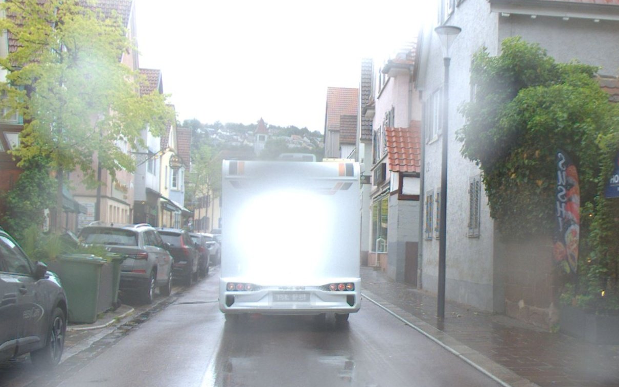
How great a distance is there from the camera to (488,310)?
1624cm

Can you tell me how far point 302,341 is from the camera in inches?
499

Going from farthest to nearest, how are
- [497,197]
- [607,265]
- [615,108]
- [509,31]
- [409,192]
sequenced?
1. [409,192]
2. [509,31]
3. [497,197]
4. [615,108]
5. [607,265]

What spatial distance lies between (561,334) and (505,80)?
13.4 ft

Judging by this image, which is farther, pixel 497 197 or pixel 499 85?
pixel 497 197

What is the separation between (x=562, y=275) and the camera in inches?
496

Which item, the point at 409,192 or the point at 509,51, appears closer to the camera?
the point at 509,51

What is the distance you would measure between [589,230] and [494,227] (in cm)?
349

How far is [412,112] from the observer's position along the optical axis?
30669 mm

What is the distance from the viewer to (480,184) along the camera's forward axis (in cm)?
1714

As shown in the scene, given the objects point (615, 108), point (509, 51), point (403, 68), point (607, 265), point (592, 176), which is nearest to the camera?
point (607, 265)

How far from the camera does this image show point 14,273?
6.71 meters

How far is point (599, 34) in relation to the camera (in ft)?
53.0

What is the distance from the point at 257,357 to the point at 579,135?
5862mm

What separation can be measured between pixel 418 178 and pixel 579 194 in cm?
1572

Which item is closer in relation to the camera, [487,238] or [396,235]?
[487,238]

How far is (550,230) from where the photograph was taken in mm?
12846

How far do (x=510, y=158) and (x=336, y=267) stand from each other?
354 cm

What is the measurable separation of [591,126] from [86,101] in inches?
349

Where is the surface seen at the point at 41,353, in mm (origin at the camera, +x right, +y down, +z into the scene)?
(-2802, 1596, 8850)

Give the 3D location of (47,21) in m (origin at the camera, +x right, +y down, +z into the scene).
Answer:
(-4.57, -2.86, 14.99)

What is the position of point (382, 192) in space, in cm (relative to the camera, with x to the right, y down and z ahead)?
(316, -2, 3579)

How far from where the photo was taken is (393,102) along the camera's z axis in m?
32.6
